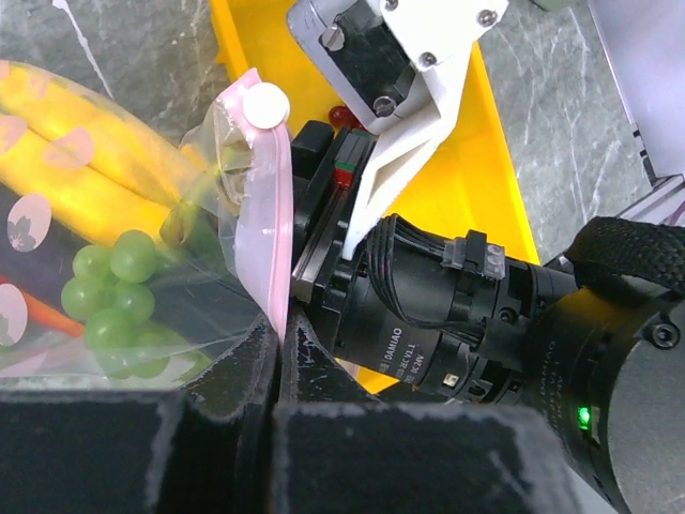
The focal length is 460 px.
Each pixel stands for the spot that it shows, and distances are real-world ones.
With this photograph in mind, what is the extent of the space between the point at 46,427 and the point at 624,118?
0.758 meters

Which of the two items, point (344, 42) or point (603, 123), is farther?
point (603, 123)

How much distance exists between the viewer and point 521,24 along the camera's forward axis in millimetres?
570

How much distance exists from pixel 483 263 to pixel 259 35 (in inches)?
13.95

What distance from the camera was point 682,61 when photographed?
625 mm

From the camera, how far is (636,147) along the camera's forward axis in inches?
25.72

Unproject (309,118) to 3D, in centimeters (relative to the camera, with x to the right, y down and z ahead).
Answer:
(-3.2, -13.2, 43.9)

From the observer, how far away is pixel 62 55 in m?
0.351

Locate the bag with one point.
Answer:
[16,214]

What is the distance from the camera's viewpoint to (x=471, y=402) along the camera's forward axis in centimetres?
16.6

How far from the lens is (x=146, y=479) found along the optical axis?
0.030 m

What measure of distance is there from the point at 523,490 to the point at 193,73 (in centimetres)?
43.0

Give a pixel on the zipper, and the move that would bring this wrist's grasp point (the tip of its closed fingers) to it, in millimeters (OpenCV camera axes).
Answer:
(267, 229), offset (-5, -26, -13)

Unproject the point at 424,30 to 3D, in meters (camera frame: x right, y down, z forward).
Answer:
(0.018, -0.050, 0.104)

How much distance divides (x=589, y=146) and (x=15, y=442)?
69.0 cm

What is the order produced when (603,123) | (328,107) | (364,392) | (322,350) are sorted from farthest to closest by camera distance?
(603,123)
(328,107)
(322,350)
(364,392)

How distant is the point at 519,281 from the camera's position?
0.167 m

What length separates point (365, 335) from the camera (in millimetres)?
159
